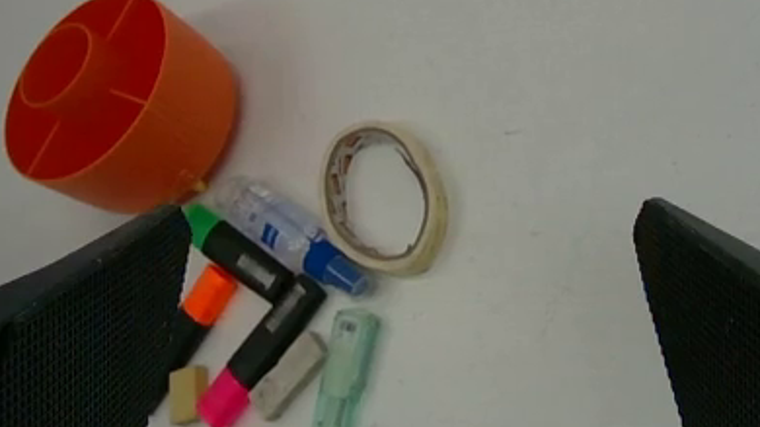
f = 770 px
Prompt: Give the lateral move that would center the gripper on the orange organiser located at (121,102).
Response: left by 19.9 cm

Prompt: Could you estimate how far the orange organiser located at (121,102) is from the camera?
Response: 51.4 cm

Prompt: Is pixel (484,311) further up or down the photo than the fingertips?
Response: down

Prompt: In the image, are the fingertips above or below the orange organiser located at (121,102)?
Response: below

